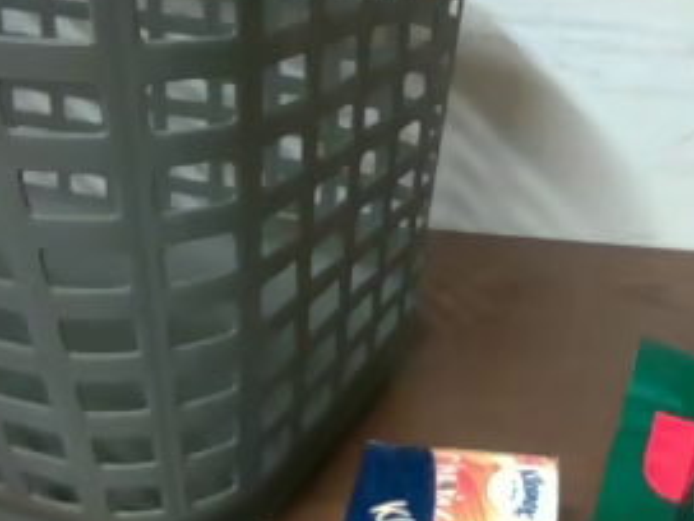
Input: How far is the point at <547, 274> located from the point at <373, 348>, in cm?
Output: Roughly 20.6 centimeters
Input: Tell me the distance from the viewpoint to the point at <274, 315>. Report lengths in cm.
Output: Roughly 30.0 centimeters
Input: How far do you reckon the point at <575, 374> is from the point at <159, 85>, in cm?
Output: Roughly 29.8 centimeters
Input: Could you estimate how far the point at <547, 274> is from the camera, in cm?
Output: Roughly 56.4 centimeters
